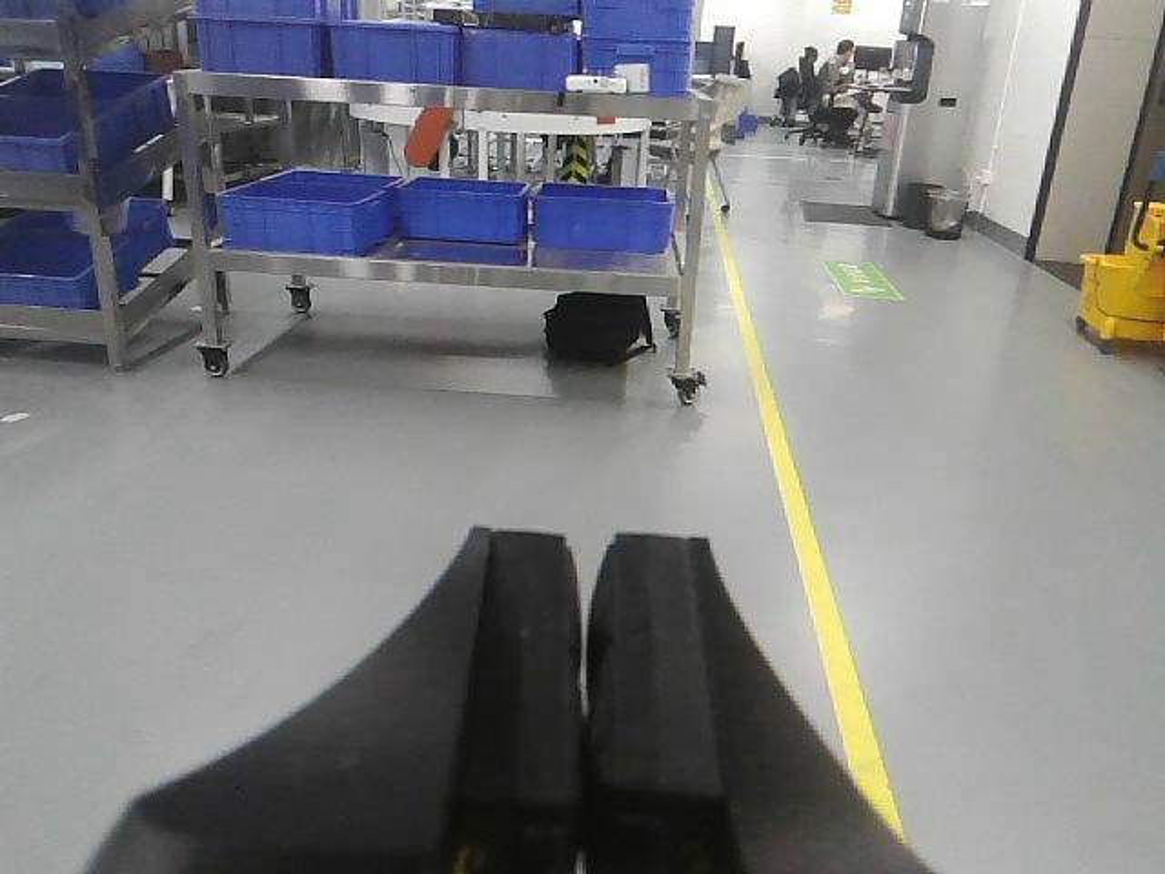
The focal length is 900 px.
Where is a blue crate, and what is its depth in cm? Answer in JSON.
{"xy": [297, 210], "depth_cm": 255.4}
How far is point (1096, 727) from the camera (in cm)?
148.9
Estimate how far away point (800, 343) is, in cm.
345.3
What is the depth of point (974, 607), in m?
1.81
